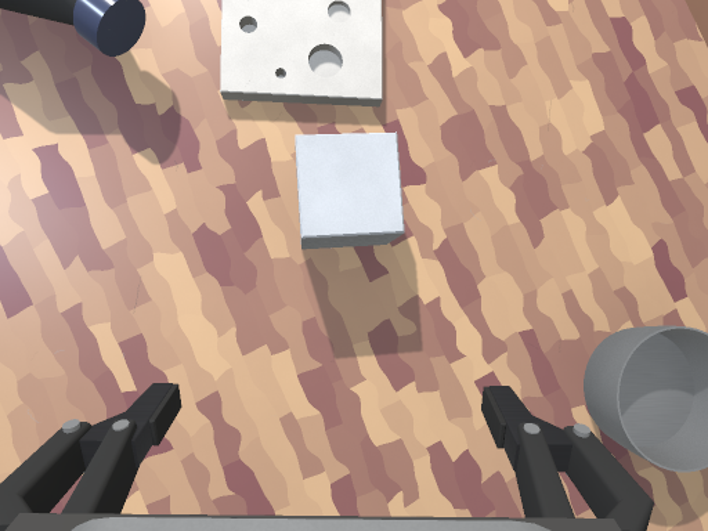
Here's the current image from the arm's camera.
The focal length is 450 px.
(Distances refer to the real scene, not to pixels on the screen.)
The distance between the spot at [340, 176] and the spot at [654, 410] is 8.8 inches.
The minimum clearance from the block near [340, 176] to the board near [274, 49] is 1.3 inches.
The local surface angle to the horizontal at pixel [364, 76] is 0 degrees.
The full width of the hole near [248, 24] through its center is 0.4 inches.
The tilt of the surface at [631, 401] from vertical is 90 degrees.
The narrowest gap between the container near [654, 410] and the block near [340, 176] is 5.2 inches.
